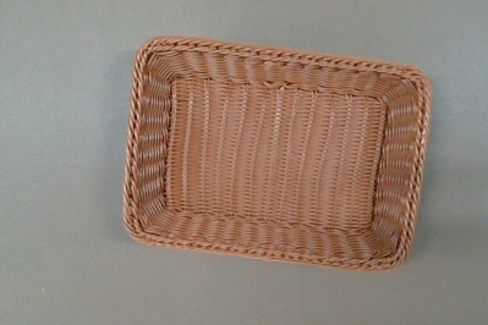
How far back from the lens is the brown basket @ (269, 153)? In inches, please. about 23.9 in
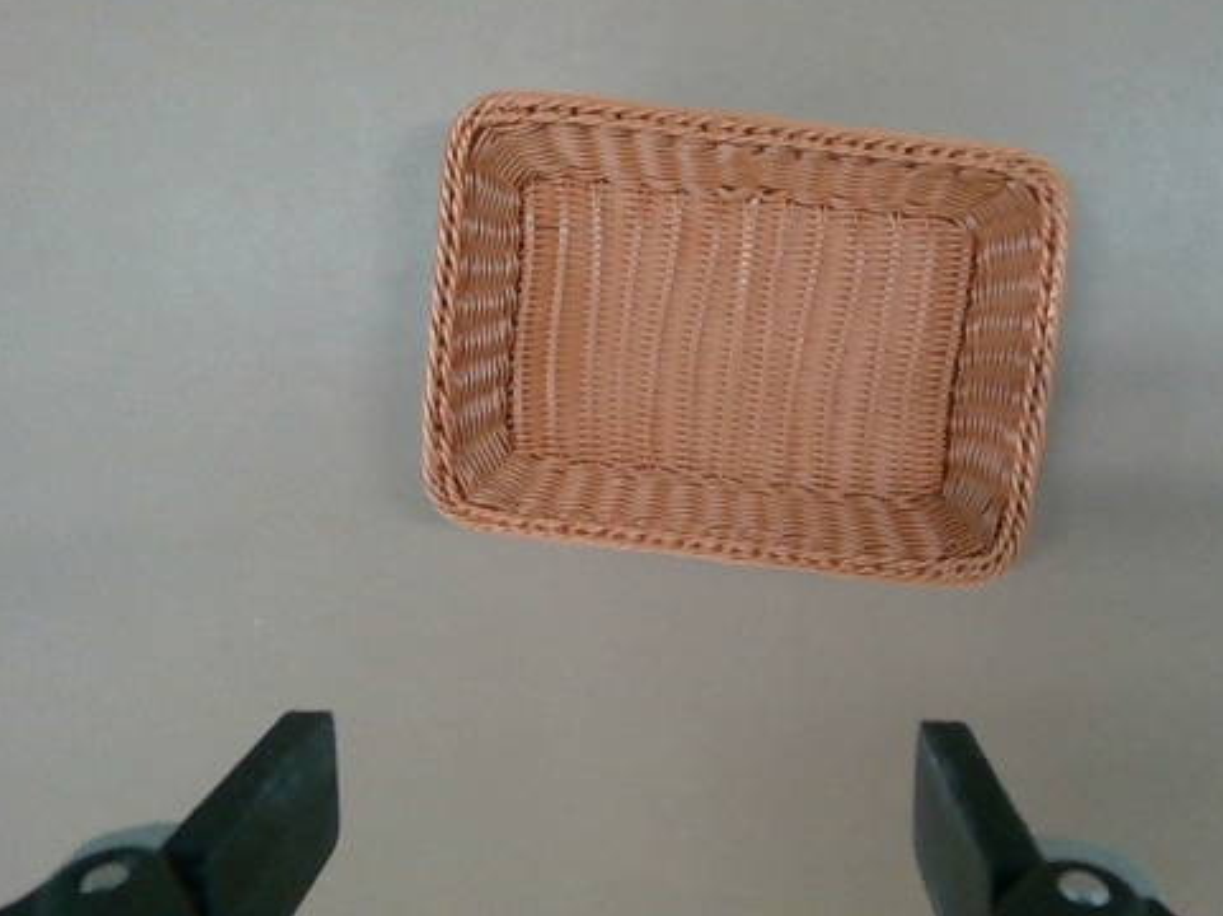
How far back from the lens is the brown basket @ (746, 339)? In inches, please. about 23.8 in
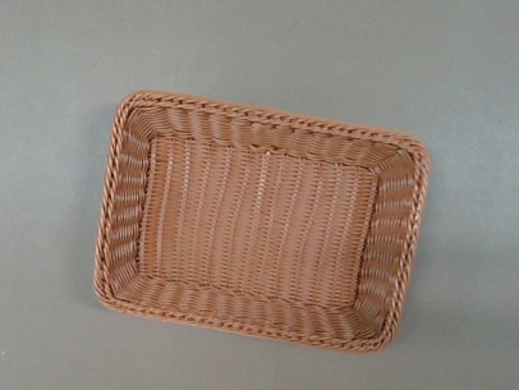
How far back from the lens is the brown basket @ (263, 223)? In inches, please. about 23.5 in
